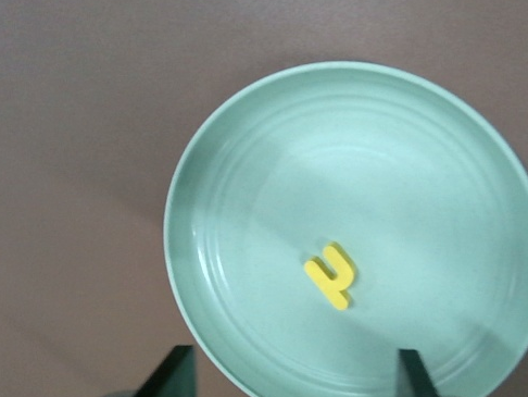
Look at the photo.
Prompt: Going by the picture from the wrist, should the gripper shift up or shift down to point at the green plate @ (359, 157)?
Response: Up from the camera's view.

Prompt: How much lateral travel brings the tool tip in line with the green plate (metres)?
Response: Looks like 0.029m right.

